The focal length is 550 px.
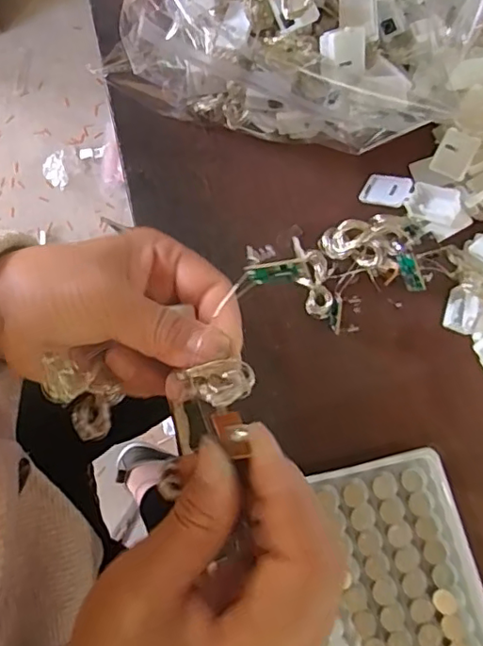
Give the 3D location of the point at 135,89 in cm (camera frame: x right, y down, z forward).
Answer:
(-7.0, -15.5, 33.5)

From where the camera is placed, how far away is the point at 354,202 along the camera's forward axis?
1.171 feet

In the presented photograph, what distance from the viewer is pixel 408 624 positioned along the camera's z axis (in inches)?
12.99

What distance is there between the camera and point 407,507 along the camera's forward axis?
1.098 feet

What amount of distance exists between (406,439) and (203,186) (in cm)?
18.7

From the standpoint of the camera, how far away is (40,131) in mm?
1050

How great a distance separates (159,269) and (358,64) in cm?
15.1

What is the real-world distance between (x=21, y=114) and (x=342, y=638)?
1052 millimetres

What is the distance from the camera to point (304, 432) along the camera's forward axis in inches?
13.30

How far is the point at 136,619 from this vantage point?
0.20 metres

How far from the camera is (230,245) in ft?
1.13

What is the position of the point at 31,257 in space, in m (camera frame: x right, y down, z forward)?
(-0.098, -0.031, 0.242)

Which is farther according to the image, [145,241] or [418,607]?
[418,607]

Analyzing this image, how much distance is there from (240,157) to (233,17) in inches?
3.57

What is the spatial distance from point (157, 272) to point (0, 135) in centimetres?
99.2

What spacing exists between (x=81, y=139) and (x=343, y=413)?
915 mm

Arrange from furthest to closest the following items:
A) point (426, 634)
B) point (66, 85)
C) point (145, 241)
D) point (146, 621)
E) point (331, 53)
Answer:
point (66, 85), point (426, 634), point (331, 53), point (145, 241), point (146, 621)

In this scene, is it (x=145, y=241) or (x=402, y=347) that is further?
(x=402, y=347)

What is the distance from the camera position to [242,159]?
13.70 inches

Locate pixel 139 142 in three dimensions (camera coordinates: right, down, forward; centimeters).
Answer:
(-6.6, -11.9, 33.9)

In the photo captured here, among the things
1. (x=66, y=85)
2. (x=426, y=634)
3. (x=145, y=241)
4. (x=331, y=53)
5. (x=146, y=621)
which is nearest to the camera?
(x=146, y=621)

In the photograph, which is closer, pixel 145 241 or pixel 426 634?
pixel 145 241

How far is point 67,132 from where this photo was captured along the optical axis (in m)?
1.05
